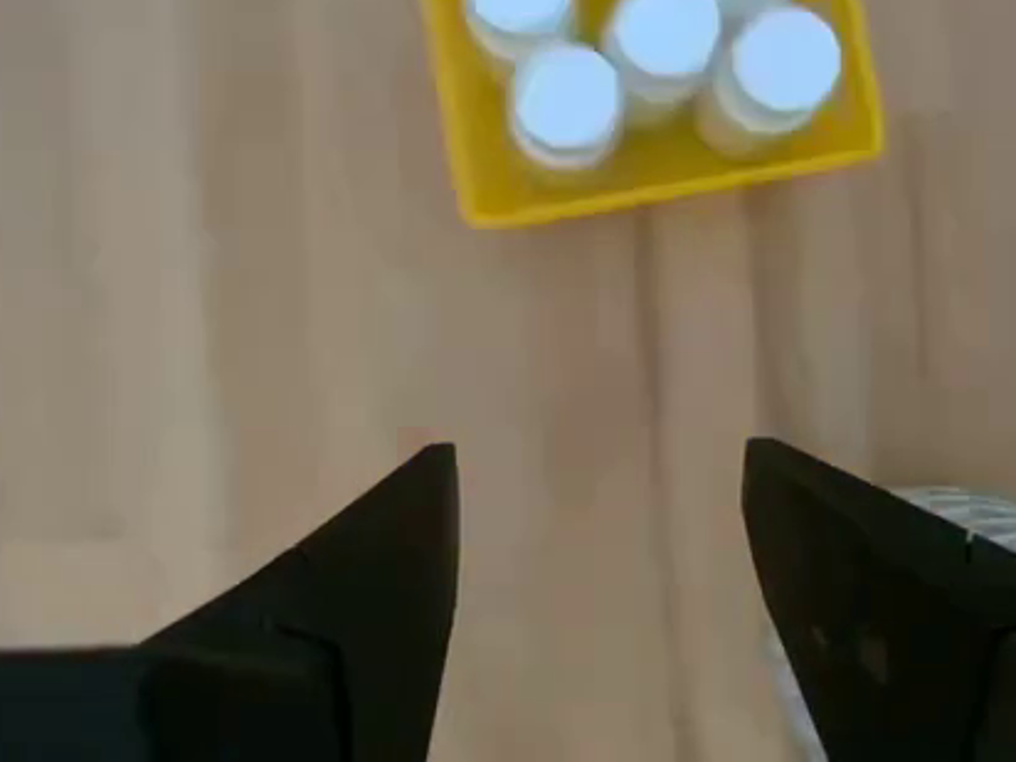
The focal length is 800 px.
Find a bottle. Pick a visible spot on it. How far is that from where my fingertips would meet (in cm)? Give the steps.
Where the fingertips would meet: at (596, 466), depth: about 11.0 cm
Bottle: at (659, 33), depth: about 25.2 cm
Ahead = object depth - fingertip depth = 25.2 - 11.0 = 14.2 cm
Right of the fingertips: about 3.3 cm
Down from the fingertips: about -11.2 cm
Total distance = sqrt(ahead^2 + right^2 + down^2) = sqrt(14.2^2 + 3.3^2 + (-11.2)^2) = 18.4 cm
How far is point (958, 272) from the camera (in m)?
0.327
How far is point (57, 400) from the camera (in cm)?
32.8
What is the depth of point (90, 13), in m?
0.318
